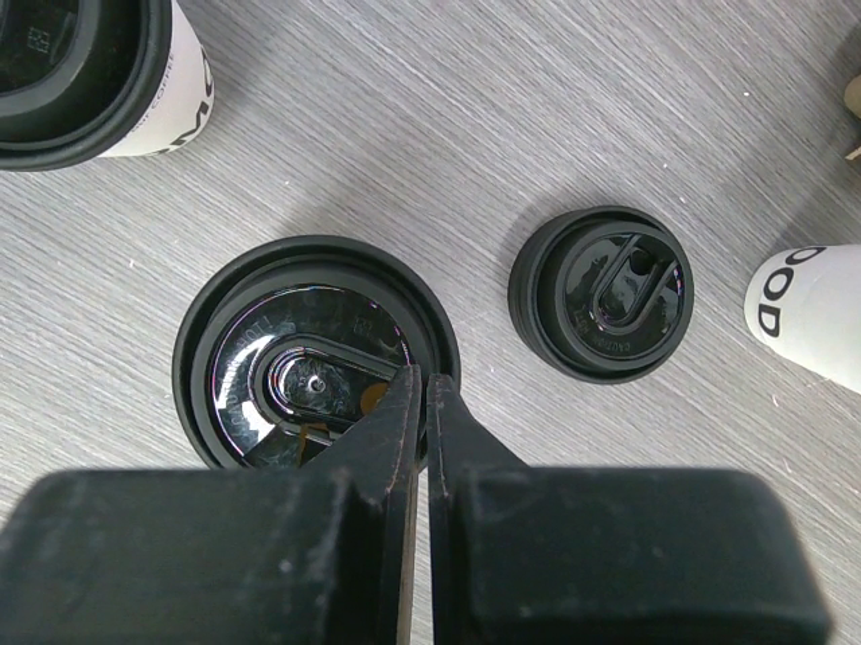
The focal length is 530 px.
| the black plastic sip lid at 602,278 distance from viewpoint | 25 centimetres |
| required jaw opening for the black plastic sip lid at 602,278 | 9 centimetres |
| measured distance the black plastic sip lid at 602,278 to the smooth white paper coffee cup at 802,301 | 11 centimetres |
